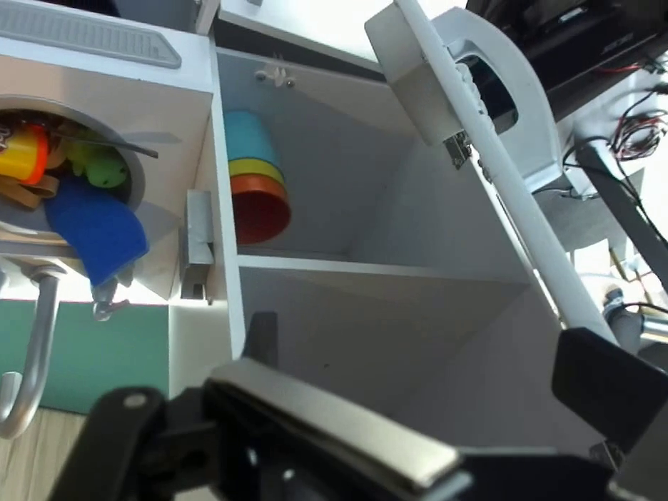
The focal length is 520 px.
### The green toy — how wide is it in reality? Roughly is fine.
around 3 cm

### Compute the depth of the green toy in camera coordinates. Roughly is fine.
around 44 cm

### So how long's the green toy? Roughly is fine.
around 5 cm

